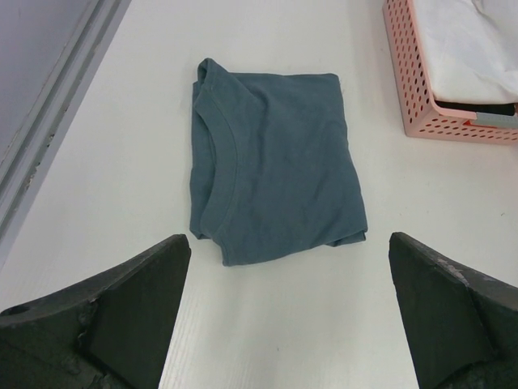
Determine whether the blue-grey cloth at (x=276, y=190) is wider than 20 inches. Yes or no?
No
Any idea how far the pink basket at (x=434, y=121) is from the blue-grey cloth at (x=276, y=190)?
Straight line: 9.5 inches.
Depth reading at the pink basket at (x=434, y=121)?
I'd estimate 18.8 inches.
